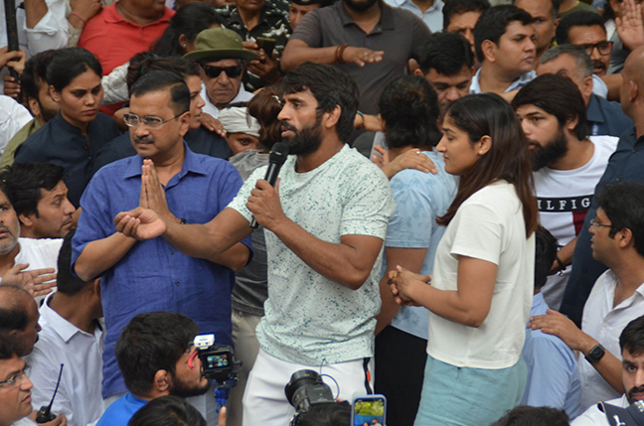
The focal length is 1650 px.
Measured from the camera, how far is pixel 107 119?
9.63 metres

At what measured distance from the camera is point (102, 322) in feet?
25.9

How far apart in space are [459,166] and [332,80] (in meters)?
0.80

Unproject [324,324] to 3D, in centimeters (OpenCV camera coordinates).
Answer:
(1, 41, 602)

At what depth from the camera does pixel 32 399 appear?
23.7 feet

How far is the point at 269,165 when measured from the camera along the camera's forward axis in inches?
233

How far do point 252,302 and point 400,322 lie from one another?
4.54 feet

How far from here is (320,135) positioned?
6.11 meters

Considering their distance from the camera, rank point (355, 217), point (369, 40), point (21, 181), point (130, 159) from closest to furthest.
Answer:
point (355, 217)
point (130, 159)
point (21, 181)
point (369, 40)

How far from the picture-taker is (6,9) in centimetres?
1062

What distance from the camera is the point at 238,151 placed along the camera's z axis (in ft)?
31.3

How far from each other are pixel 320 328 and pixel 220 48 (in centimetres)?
414

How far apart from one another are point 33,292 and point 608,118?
377cm

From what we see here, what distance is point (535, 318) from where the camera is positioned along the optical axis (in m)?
6.61

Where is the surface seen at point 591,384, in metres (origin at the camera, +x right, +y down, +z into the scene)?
(1.12, 0.72, 6.88)

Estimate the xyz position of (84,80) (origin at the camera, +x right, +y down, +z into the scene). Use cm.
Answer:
(-131, -73, 910)

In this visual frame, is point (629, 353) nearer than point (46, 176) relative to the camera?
Yes

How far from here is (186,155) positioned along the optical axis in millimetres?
6996

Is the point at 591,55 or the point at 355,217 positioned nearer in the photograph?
the point at 355,217

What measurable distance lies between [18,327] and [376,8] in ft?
15.7

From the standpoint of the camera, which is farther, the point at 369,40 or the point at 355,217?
the point at 369,40

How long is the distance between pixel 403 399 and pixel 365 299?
848 mm

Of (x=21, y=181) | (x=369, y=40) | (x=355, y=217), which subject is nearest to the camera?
(x=355, y=217)
